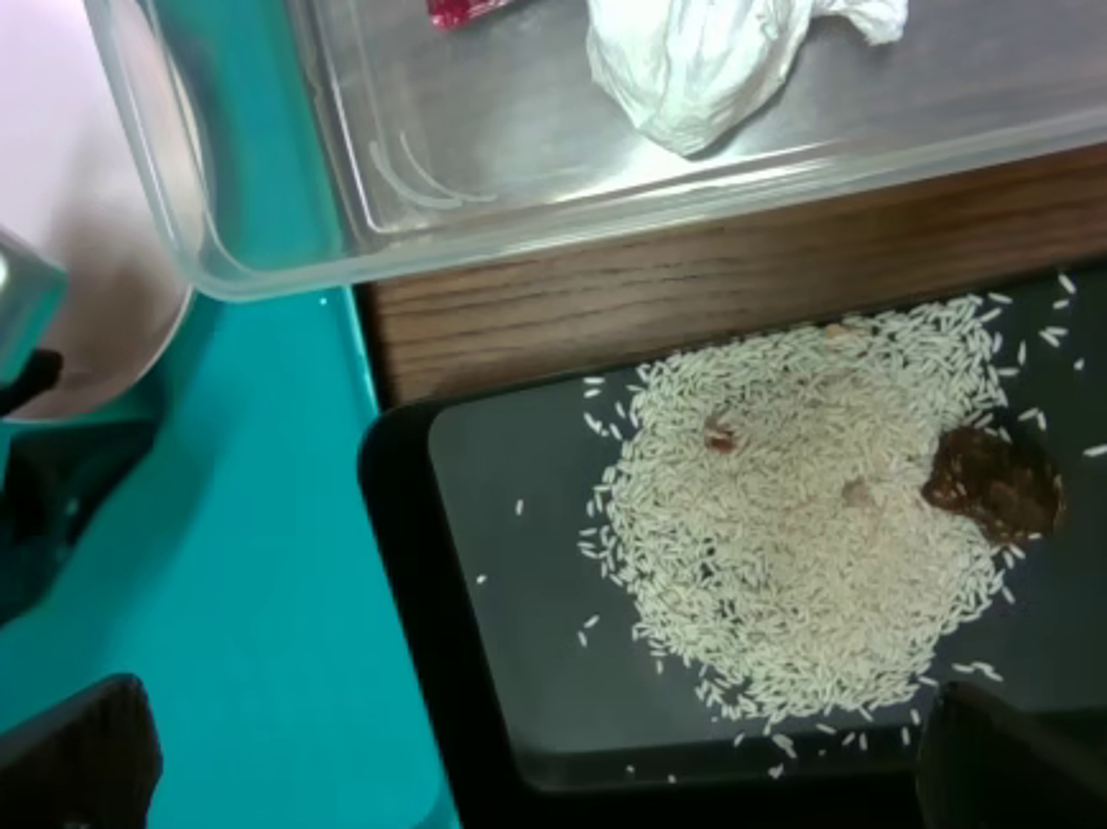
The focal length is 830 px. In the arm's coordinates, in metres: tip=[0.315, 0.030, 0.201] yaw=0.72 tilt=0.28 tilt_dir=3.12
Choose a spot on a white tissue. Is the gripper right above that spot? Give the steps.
White tissue: at (702, 26)
Spot straight below the gripper: (659, 385)
Offset right in the picture ≈ 0.011 m
Offset up in the picture ≈ 0.105 m
Picture right, in the arm's axes = (cos(yaw), sin(yaw)) = (cos(0.72), sin(0.72)) = (0.752, 0.659)
Picture up, in the arm's axes = (-sin(yaw), cos(yaw)) = (-0.659, 0.752)
Move = offset right × picture right + offset up × picture up = 0.011 × (0.752, 0.659) + 0.105 × (-0.659, 0.752) = (-0.061, 0.086) m
Goal = tip + move = (0.315, 0.030) + (-0.061, 0.086) = (0.254, 0.116) m
Length of the move = √((-0.061)² + 0.086²) = 0.105 m
Lined up (within 0.02 m)? 0.105 ≥ 0.02, so no
